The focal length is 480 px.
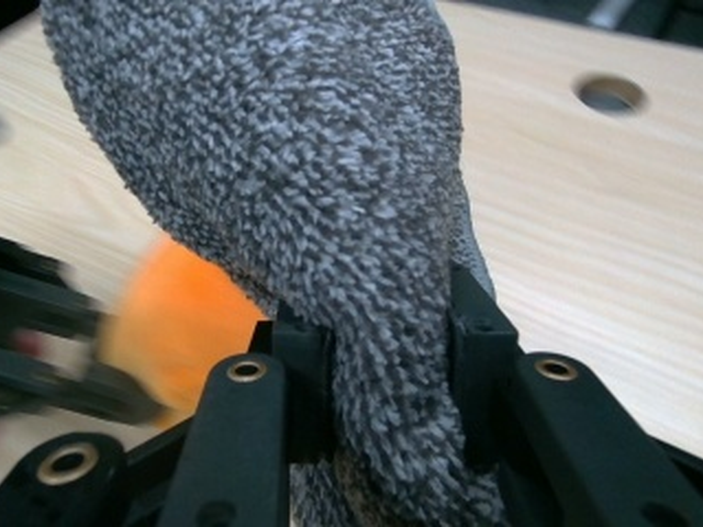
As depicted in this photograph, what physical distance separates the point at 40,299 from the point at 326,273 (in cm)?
16.6

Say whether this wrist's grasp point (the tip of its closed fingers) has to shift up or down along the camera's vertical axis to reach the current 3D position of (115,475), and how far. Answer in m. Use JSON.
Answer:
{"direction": "down", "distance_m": 0.019}

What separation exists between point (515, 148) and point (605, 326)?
0.466ft

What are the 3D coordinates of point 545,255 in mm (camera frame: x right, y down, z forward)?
(114, -5, 287)

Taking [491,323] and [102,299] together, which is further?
[102,299]

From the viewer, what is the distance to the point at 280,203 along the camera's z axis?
75 mm

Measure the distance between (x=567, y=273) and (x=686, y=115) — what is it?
181 mm

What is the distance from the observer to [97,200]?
1.080 feet

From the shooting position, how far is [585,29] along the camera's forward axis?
427mm

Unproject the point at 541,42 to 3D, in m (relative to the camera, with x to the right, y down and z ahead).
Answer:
(0.163, -0.190, 0.417)

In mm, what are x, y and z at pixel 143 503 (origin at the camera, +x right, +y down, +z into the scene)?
(-27, 31, 61)

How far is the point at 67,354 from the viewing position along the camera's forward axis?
0.248 meters

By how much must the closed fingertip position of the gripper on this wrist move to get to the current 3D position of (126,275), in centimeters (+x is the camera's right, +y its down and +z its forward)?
(-14.4, 0.1, 17.8)

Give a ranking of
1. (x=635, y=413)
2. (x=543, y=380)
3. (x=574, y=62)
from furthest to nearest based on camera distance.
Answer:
(x=574, y=62), (x=635, y=413), (x=543, y=380)

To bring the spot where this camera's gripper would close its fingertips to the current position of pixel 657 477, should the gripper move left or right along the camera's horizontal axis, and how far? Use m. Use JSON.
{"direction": "right", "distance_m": 0.029}

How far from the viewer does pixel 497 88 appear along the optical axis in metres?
0.381

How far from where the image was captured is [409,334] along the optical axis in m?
0.074

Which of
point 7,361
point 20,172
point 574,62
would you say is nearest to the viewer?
point 7,361

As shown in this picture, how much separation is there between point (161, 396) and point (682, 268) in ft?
0.931

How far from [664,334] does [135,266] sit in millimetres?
304

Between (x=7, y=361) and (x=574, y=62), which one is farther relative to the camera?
(x=574, y=62)

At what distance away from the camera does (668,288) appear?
271 millimetres

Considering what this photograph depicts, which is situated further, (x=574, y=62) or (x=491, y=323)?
(x=574, y=62)

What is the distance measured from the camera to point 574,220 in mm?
302

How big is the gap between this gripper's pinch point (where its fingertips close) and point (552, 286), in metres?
0.195

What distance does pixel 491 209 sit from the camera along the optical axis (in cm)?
30.9

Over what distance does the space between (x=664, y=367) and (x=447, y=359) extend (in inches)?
8.72
